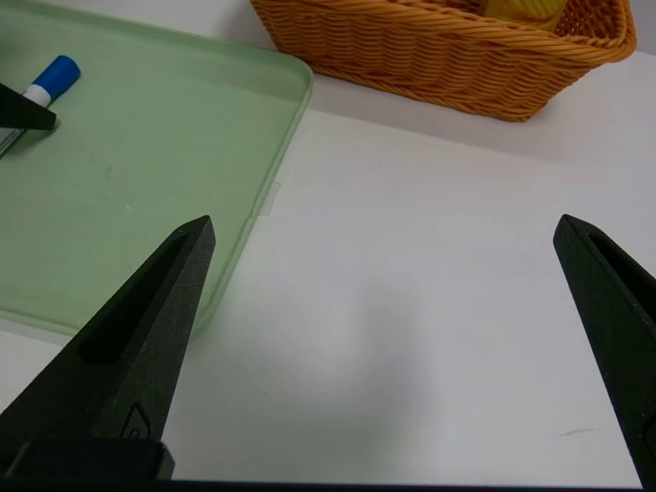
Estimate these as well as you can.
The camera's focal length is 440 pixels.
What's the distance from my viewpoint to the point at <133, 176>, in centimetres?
30
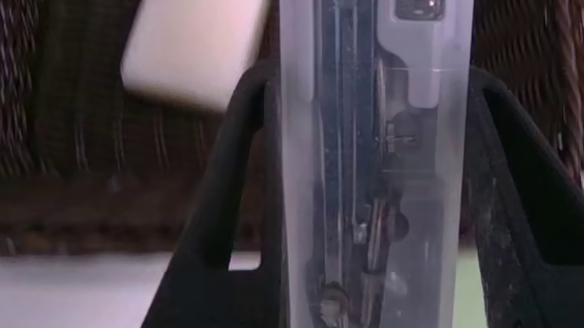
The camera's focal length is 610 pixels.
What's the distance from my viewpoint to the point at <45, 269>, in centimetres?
32
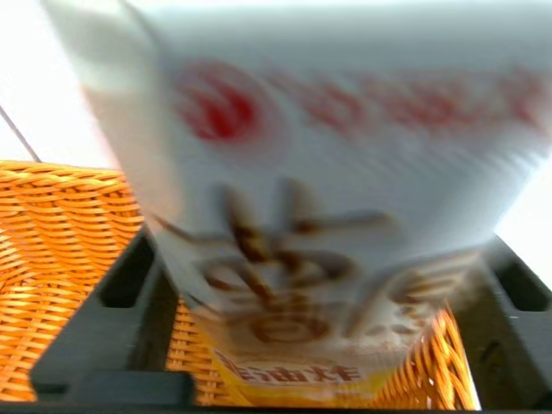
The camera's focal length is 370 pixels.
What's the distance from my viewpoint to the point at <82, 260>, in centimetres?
24
